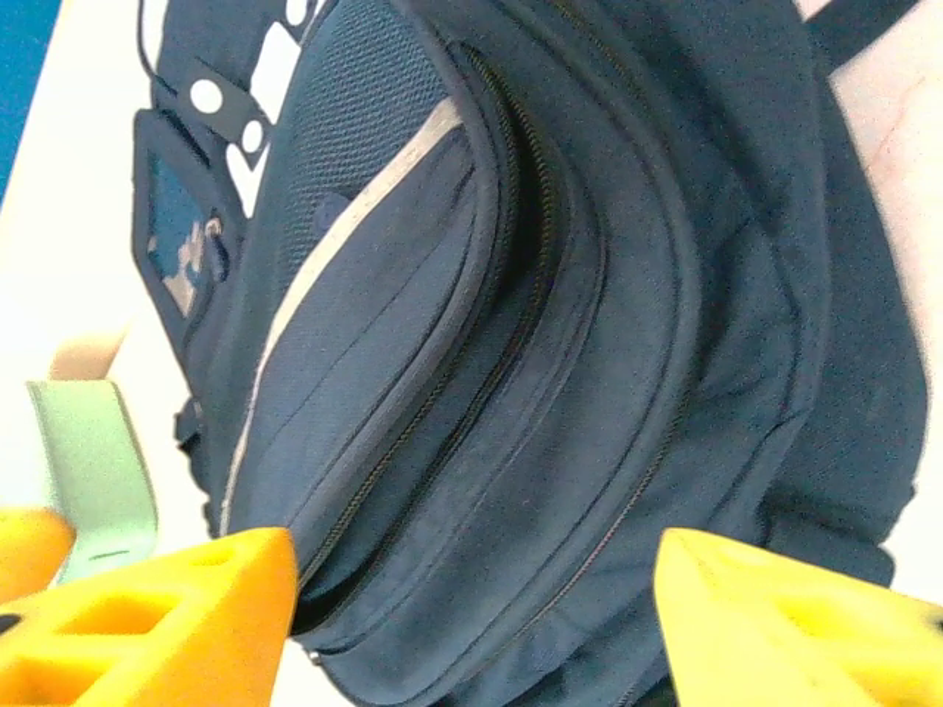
> What is the remaining forward travel for the fingers to reach the strap at (846, 25) in inches?
6.9 inches.
> Alignment to the strap at (846, 25), two components please: lateral and vertical. I need it in inches.
5.4 inches right and 3.4 inches up.
